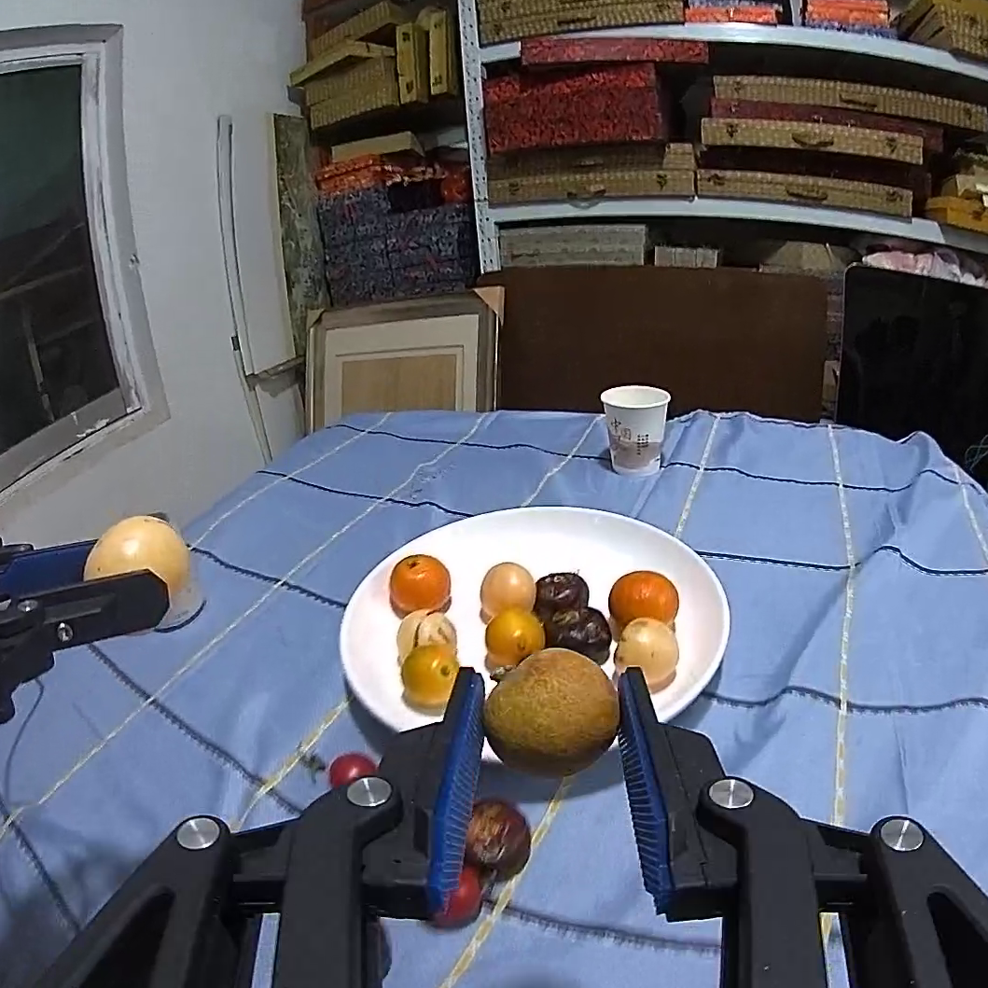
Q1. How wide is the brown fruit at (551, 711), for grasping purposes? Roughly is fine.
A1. Looks like 1 in.

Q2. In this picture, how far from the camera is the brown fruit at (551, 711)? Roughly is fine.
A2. Its depth is about 4 in.

